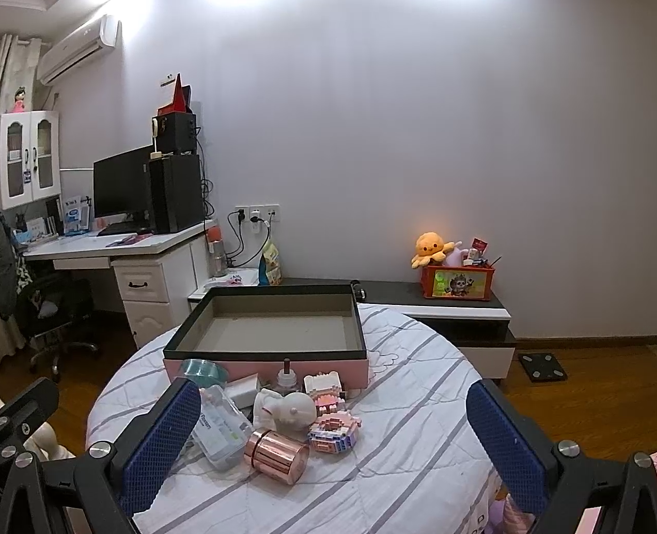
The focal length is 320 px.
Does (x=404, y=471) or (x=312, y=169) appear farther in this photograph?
(x=312, y=169)

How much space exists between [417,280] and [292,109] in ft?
3.514

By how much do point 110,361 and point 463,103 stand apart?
239.8 centimetres

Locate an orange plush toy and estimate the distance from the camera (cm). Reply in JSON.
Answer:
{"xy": [431, 247], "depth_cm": 137.7}

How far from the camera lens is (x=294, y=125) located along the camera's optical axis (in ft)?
4.796

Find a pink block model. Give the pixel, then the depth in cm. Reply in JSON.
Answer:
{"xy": [331, 430], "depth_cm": 31.6}

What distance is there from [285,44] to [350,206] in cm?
93.4

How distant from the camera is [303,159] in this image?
150.8cm

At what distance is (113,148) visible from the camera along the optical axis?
1.622 m

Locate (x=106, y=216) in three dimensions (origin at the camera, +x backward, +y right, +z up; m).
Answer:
(-1.713, -1.461, 0.360)

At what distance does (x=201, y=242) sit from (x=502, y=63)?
180.4 centimetres

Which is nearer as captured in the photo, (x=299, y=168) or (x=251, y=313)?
(x=251, y=313)

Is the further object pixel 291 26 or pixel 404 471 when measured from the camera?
pixel 291 26

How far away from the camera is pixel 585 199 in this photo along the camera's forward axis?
1.314 metres

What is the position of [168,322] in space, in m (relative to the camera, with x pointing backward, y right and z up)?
(-1.280, -0.717, -0.238)

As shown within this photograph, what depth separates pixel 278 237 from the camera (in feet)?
5.397

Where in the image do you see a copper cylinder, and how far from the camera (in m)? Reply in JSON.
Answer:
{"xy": [278, 454], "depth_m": 0.254}

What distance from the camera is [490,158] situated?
1.365 meters

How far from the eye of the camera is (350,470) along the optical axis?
0.270 m

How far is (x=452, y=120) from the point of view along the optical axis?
1.342m
